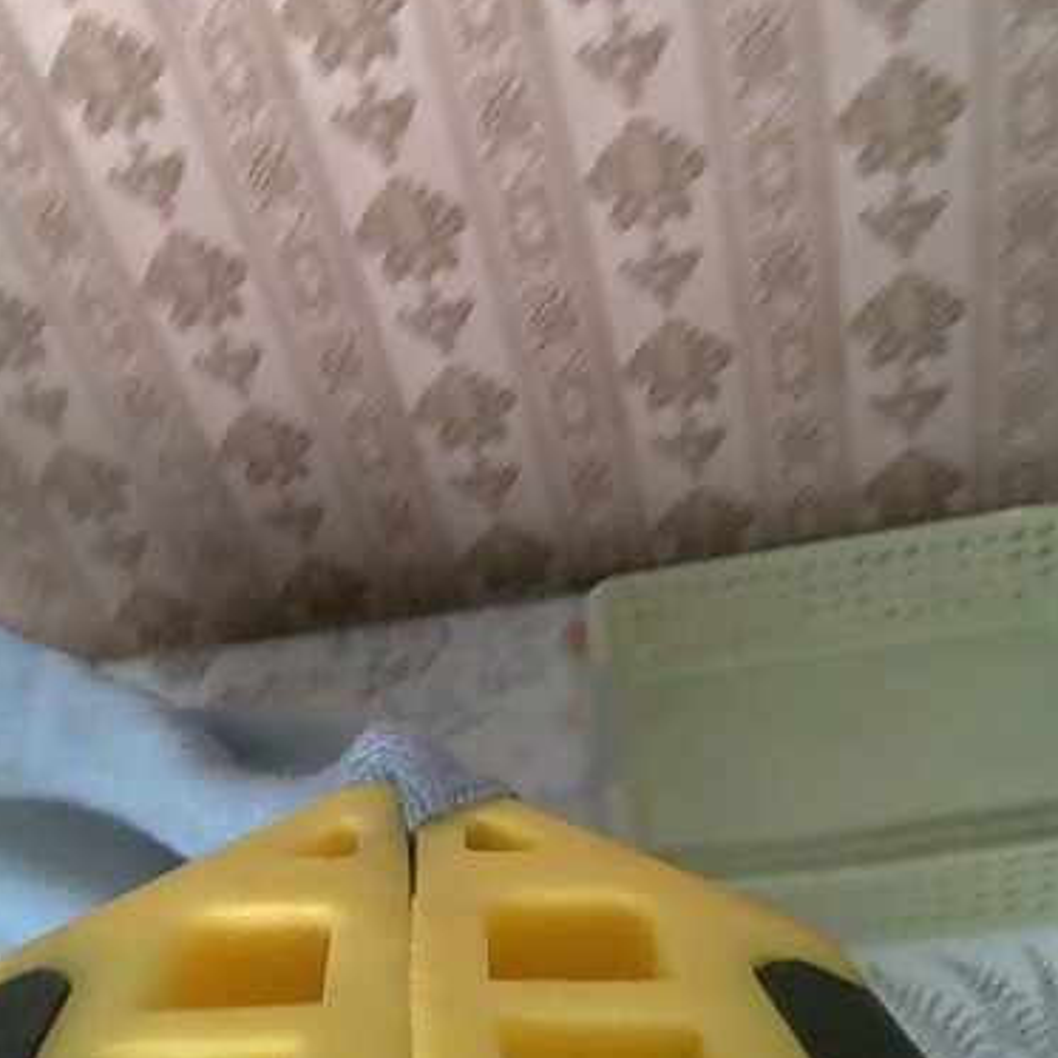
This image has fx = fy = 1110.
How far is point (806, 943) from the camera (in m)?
0.066
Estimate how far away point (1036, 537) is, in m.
0.637
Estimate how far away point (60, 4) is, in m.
0.601
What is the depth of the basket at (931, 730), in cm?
59.9
